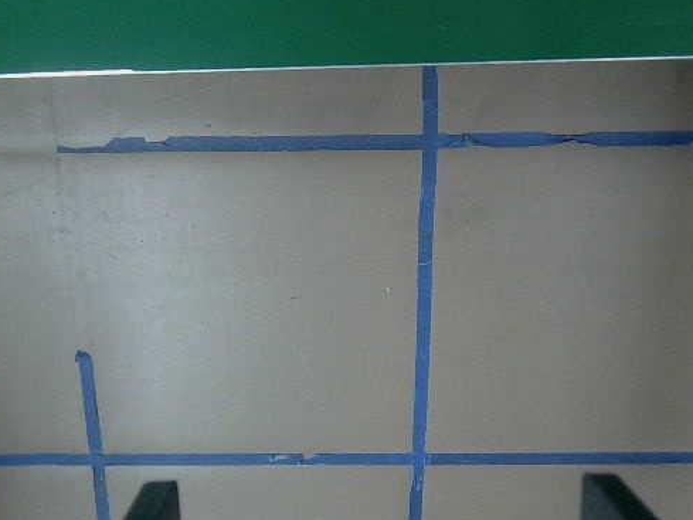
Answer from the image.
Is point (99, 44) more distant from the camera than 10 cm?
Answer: yes
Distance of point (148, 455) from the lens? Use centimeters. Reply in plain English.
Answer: The camera sees point (148, 455) at a depth of 50.1 cm.
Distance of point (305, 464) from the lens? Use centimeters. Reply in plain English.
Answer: Seen from the camera, point (305, 464) lies at a depth of 50.6 cm.
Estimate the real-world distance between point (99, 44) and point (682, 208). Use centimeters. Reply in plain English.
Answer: The straight-line distance between point (99, 44) and point (682, 208) is 38.6 cm.
